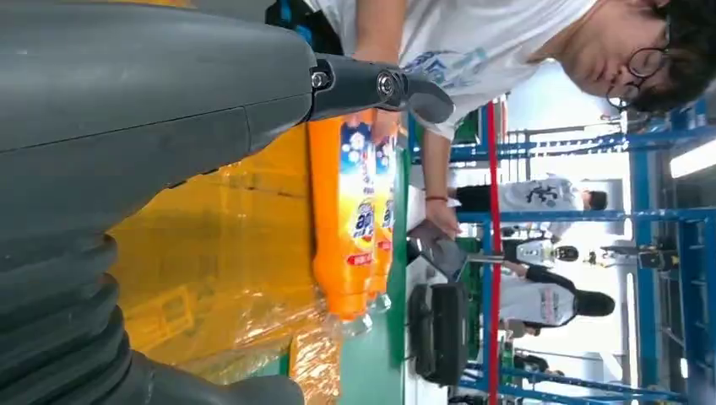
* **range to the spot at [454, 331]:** 87.9cm
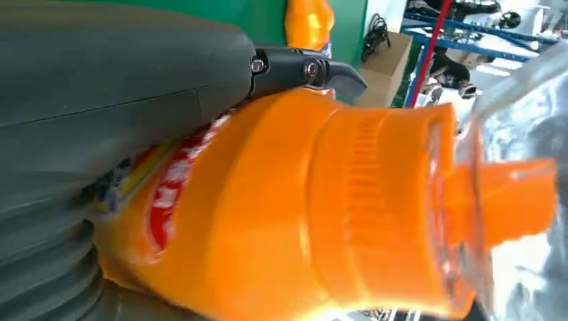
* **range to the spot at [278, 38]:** 44.4cm
